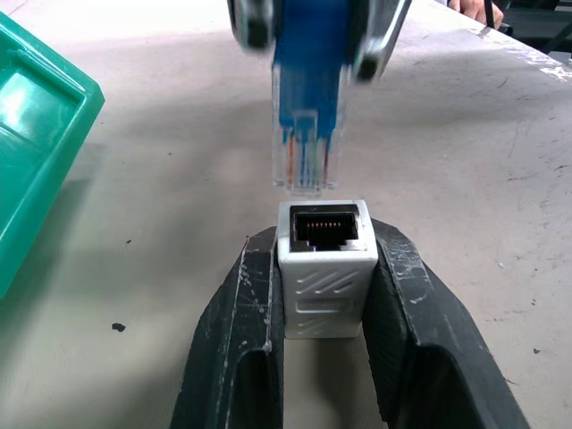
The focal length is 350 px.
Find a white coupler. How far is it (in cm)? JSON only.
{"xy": [323, 277], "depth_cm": 7.6}
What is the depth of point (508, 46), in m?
0.220
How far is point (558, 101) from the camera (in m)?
0.166
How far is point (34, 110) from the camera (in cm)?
11.3
